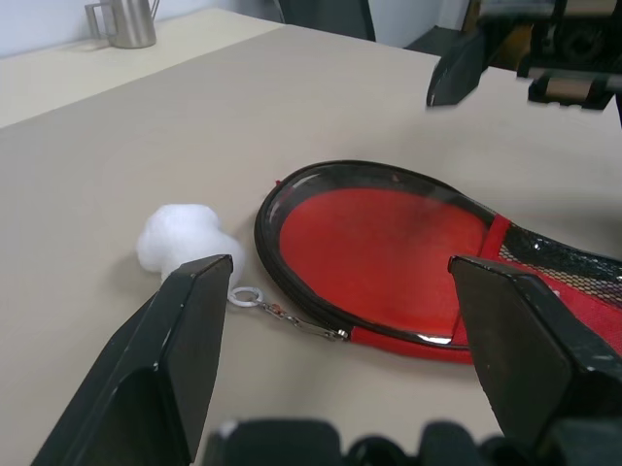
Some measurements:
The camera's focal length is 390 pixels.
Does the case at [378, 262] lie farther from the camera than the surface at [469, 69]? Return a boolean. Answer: True
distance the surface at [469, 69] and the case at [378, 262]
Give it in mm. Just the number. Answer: 122
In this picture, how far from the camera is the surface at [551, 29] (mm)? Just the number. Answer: 170
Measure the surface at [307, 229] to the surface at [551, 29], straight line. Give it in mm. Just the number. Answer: 171
